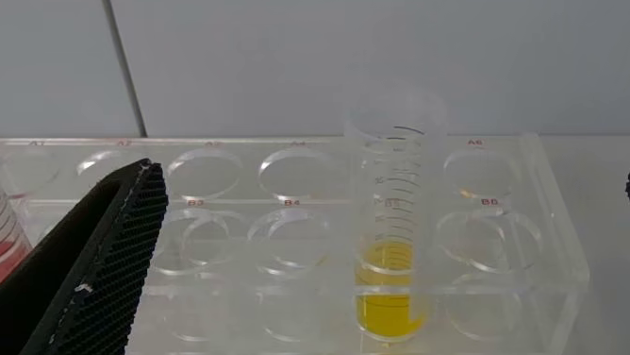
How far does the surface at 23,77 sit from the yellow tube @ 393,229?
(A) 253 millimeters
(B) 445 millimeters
(A)
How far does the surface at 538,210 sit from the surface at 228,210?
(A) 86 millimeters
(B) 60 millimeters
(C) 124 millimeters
(C)
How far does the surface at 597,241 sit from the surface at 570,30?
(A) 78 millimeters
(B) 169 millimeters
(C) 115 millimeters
(C)
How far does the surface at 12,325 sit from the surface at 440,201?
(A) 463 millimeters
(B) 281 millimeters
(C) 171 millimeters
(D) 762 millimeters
(C)
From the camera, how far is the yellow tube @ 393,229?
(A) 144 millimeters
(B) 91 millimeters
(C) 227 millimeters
(C)
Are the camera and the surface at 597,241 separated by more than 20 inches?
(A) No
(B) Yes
(A)
